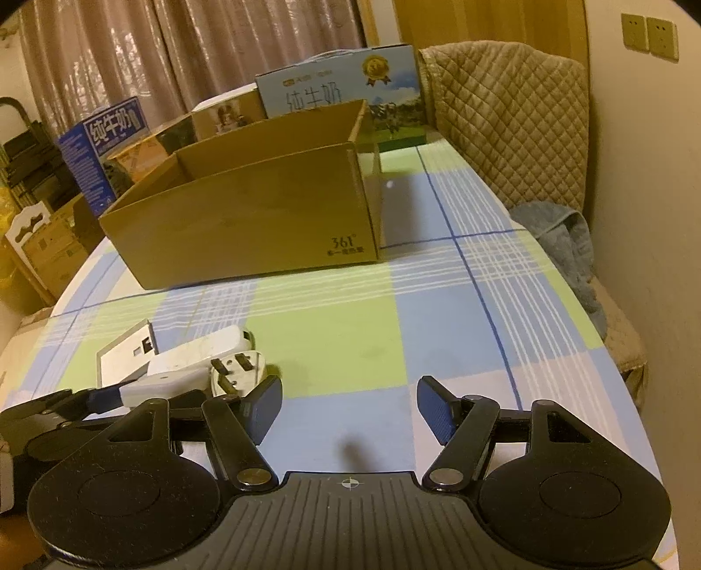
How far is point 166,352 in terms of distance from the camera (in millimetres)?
286

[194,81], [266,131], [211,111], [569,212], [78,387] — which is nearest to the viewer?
[78,387]

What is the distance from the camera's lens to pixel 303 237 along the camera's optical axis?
0.32 metres

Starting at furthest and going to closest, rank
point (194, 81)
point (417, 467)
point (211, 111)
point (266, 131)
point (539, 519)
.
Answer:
point (194, 81) > point (211, 111) > point (266, 131) > point (417, 467) > point (539, 519)

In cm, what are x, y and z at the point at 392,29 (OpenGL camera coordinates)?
(9.8, 63.1, -55.5)

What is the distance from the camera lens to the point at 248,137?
17.42 inches

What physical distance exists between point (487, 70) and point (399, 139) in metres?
0.27

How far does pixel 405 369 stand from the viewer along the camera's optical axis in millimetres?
239

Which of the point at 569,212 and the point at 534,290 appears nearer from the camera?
the point at 534,290

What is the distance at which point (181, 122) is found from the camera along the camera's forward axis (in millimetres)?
471

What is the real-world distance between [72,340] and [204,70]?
4.532 ft

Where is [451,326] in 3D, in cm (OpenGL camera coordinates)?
(8.3, -1.9, -26.0)

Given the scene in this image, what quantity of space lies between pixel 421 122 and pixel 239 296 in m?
0.45

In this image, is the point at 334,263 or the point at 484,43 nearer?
the point at 334,263

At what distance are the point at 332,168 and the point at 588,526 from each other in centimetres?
28.1

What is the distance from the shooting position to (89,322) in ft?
1.28

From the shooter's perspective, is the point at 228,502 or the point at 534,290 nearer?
the point at 228,502

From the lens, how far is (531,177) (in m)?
0.66

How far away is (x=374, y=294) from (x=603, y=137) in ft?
2.58

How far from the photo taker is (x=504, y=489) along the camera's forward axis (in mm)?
50

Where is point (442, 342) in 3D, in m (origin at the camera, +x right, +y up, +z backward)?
(0.072, -0.031, -0.250)

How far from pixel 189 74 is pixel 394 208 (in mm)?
1386

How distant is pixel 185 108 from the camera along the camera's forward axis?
4.005ft
